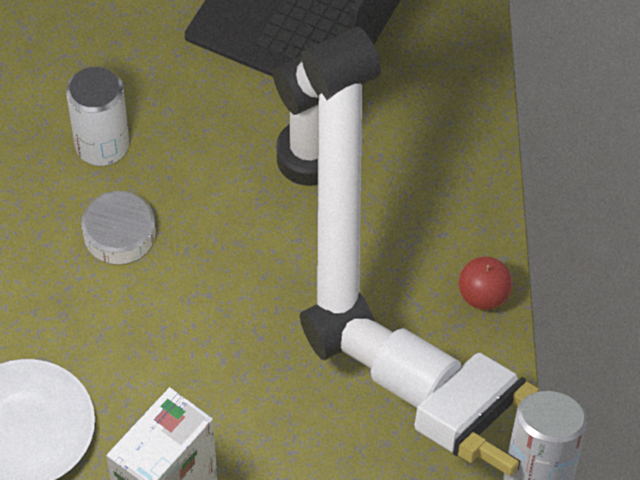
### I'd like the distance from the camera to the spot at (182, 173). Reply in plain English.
Looks like 8.6 feet.

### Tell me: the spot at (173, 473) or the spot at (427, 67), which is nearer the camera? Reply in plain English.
The spot at (173, 473) is closer.

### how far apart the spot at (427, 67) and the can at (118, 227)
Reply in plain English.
Estimated: 1.5 feet.

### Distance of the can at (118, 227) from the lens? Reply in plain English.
8.3 feet, roughly.

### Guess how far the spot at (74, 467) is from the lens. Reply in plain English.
Looks like 7.9 feet.

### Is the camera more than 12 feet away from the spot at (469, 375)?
No.

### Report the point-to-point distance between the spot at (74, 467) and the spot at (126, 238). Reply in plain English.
0.9 feet

